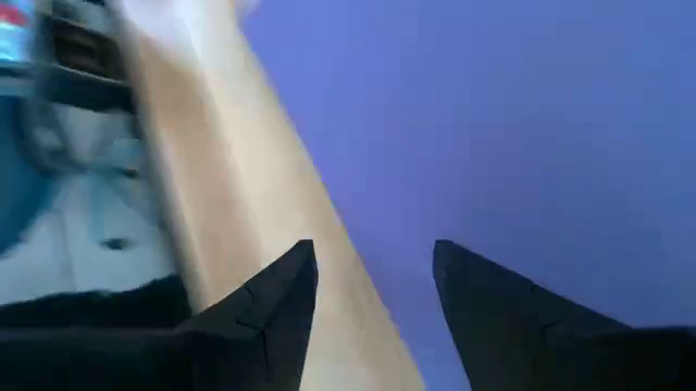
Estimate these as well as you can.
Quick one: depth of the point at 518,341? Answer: 64mm.
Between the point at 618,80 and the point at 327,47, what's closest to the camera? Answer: The point at 618,80.
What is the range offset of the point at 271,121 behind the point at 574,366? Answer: 126mm.
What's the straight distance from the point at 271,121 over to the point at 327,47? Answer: 45mm.
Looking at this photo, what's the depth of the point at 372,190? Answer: 145mm.
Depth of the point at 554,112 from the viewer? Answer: 113mm.
